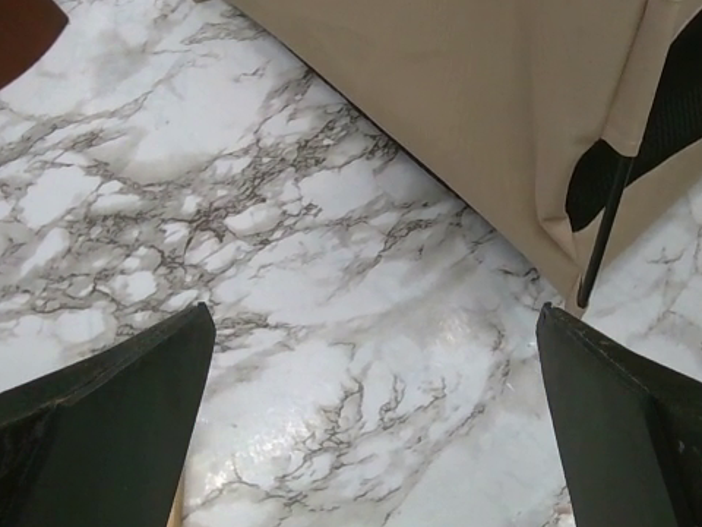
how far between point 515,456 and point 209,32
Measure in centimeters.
Roughly 40.4 cm.
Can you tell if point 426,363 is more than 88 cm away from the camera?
No.
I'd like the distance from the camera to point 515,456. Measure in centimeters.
Roughly 36.7 cm.
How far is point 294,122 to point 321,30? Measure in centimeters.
Roughly 8.3 cm.
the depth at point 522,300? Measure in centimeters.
Roughly 40.0 cm.
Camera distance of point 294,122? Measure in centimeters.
Roughly 45.0 cm.
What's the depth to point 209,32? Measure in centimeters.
Roughly 48.0 cm.
